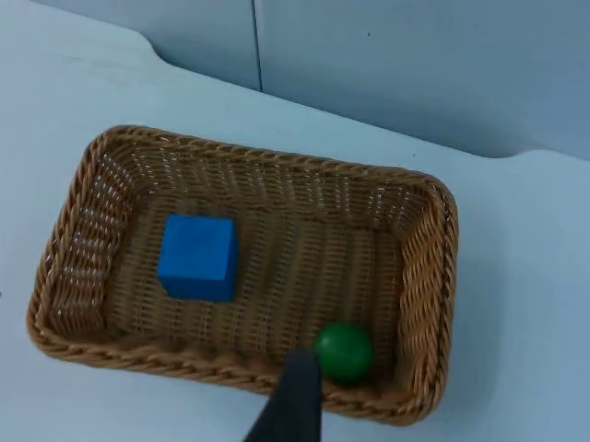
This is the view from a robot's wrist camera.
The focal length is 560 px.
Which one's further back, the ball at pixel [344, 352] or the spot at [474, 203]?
The spot at [474, 203].
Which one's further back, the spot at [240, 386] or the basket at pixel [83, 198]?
The basket at pixel [83, 198].
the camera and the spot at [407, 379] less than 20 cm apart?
No.
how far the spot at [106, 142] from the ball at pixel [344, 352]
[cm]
24.9 cm.
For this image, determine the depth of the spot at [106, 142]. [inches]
17.7 in.
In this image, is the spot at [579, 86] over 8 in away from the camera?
Yes.
